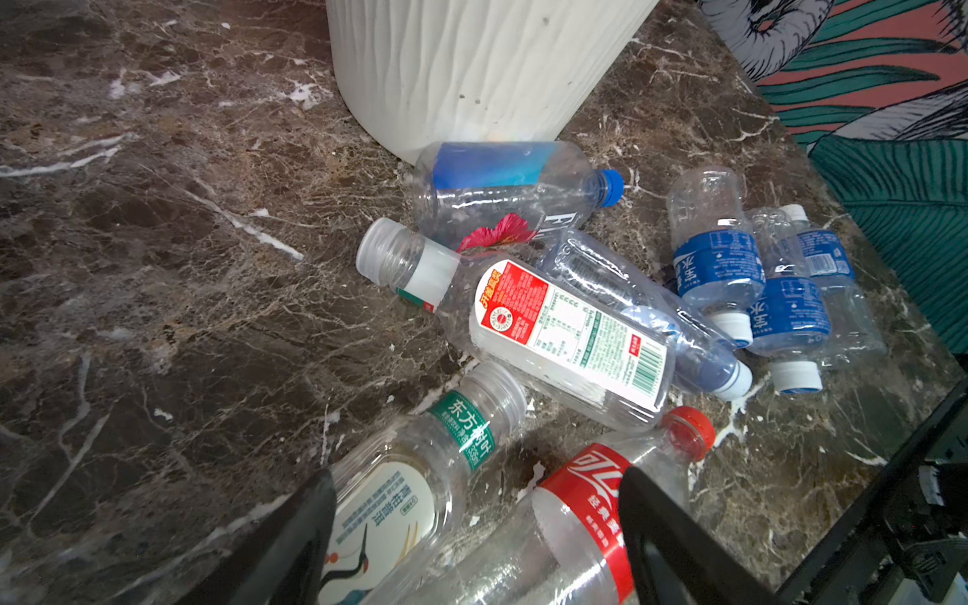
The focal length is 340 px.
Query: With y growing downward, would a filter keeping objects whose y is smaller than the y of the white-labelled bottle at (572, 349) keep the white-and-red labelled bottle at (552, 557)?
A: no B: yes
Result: A
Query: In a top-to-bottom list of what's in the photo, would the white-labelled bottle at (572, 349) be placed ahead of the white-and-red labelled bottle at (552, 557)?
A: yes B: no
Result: A
